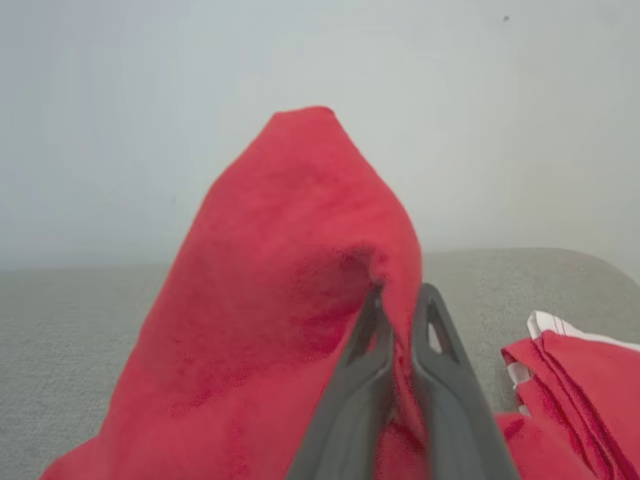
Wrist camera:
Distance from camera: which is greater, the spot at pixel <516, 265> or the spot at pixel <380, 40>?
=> The spot at pixel <380, 40>
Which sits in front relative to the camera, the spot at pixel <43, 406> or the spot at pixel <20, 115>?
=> The spot at pixel <43, 406>
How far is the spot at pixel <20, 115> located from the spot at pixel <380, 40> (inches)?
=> 15.8 in
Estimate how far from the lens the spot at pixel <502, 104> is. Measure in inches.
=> 19.5 in
